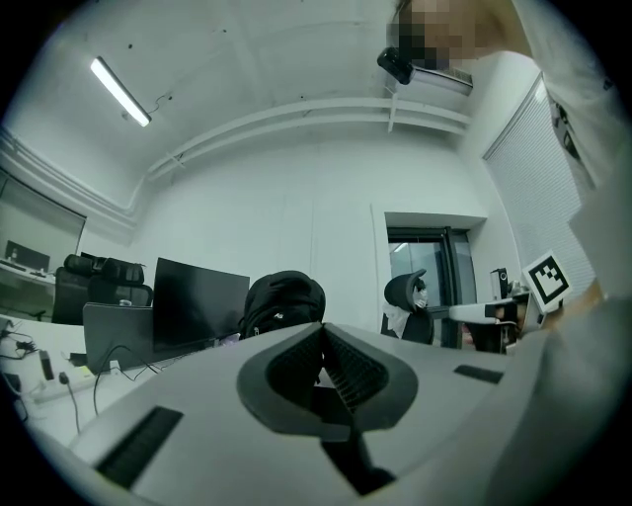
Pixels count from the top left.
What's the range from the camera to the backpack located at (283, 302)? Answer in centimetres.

48.7 cm

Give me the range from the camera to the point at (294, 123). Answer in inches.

50.0 in

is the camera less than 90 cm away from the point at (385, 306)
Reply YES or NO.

YES

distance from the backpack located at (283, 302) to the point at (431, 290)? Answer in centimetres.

140.3 cm

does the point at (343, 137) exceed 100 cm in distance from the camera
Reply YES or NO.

YES

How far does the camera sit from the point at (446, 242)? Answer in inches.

48.4 in

